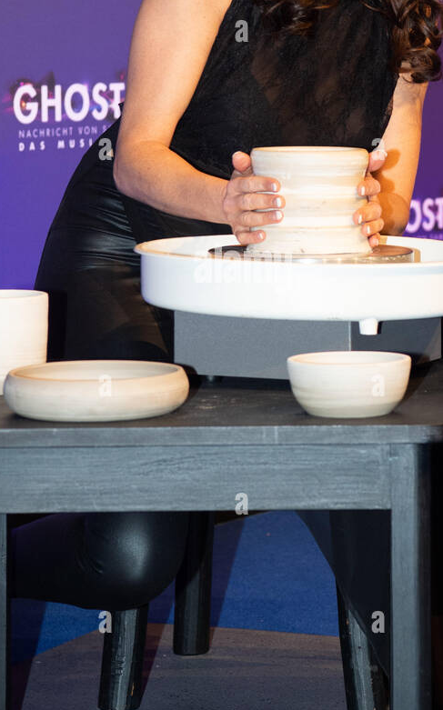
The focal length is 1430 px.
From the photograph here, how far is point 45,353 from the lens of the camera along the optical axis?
1649mm

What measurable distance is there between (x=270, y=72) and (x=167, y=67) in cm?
21

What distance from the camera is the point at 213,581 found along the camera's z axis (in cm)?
331

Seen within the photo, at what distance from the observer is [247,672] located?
2506 mm

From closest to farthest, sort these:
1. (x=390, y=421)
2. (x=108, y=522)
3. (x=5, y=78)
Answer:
(x=390, y=421)
(x=108, y=522)
(x=5, y=78)

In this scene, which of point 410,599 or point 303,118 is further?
point 303,118

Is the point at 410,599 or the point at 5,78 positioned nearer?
the point at 410,599

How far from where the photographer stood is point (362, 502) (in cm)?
146

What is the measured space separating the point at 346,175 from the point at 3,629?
855 mm

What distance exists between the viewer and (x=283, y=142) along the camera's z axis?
219cm

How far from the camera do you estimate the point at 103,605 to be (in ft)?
6.70

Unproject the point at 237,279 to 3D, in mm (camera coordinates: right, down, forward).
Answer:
(17, -80, 1501)

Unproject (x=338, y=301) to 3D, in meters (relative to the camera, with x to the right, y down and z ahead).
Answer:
(0.12, -0.06, 1.48)

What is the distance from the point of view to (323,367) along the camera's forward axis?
56.7 inches

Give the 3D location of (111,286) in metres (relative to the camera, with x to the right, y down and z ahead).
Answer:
(-0.16, -0.10, 2.14)

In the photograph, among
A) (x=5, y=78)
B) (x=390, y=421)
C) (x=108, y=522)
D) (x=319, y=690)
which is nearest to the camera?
(x=390, y=421)

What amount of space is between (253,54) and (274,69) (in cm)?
4

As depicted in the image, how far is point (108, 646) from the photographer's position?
7.58ft

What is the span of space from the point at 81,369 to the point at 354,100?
0.88 metres

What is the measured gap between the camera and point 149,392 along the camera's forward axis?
1.46 metres

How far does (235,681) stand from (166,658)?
17 cm

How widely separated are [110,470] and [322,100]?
3.19ft

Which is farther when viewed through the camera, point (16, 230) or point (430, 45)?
point (16, 230)
